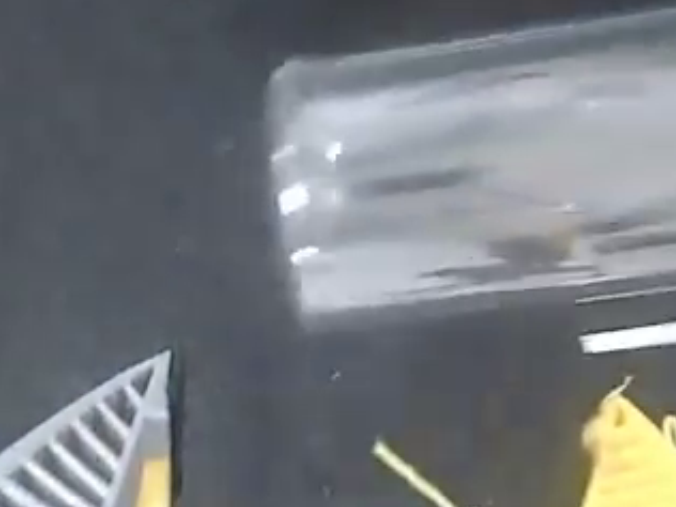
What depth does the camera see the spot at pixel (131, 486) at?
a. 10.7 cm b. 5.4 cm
a
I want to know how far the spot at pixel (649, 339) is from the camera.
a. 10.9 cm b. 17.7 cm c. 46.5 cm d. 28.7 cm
b
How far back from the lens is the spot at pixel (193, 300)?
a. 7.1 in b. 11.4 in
a
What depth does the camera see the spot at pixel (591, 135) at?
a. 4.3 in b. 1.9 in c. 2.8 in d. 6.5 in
d
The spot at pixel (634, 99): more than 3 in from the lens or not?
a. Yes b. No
a
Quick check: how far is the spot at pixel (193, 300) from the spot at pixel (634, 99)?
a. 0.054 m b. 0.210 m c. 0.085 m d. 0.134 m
c
